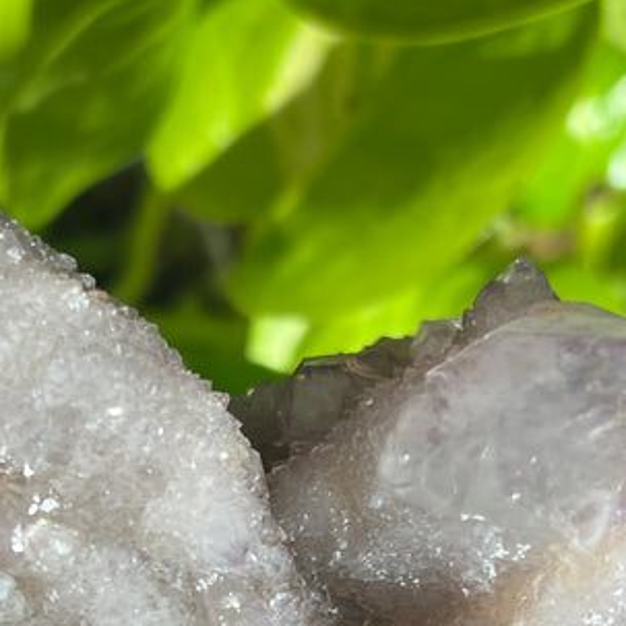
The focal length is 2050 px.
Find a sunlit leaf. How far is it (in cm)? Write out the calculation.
Pixel: (232, 79)
Edges: (155, 180), (288, 7)
Apparent size = √((288 − 155)² + (180 − 7)²) = 218 px
Actual size ≈ 2.7 cm
Distance = focal length × actual size ÷ apparent size = 2050 × 2.7 ÷ 218 = 25.4 cm
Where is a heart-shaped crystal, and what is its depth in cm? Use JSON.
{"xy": [269, 577], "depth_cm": 15.7}
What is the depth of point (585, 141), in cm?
31.4
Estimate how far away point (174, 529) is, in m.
0.155
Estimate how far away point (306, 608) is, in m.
0.158
